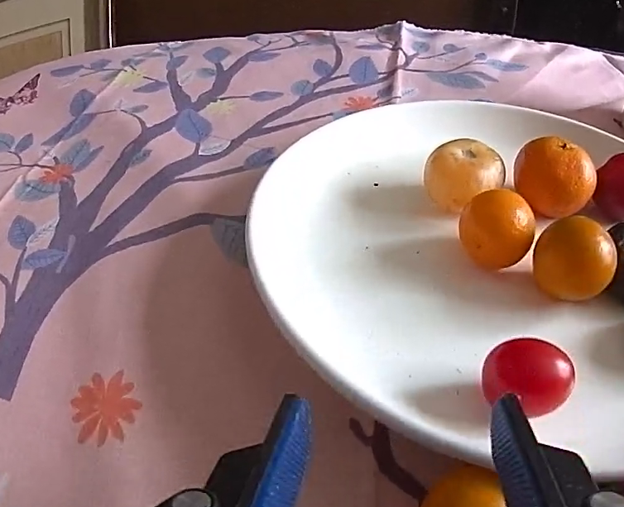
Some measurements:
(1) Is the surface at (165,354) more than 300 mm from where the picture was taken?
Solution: no
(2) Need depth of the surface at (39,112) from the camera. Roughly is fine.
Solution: The depth is 41 cm.
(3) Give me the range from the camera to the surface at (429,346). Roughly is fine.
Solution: 19 cm.
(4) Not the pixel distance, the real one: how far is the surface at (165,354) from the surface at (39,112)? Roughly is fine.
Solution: 33 cm or so.
